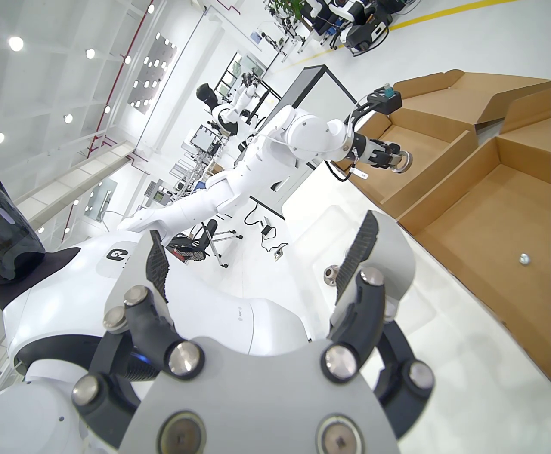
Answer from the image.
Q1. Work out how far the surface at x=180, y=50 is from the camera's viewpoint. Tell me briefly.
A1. 16.2 feet or so.

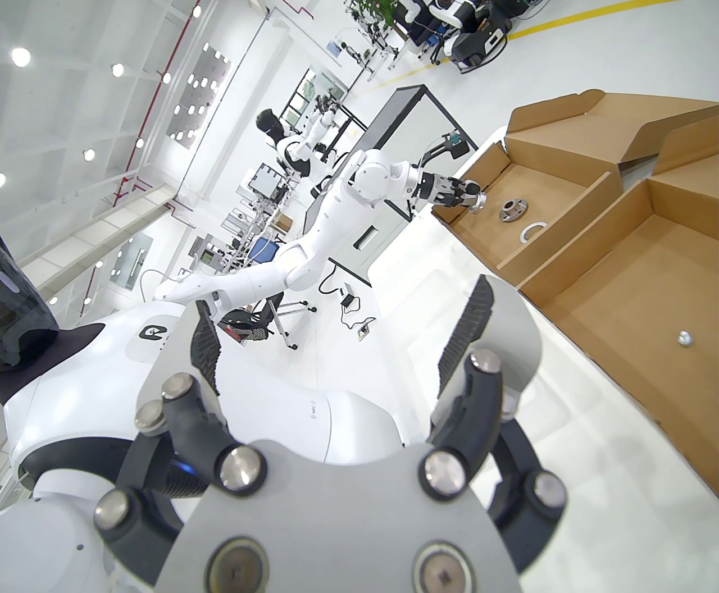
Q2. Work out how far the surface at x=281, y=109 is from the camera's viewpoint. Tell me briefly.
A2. 17.1 feet or so.

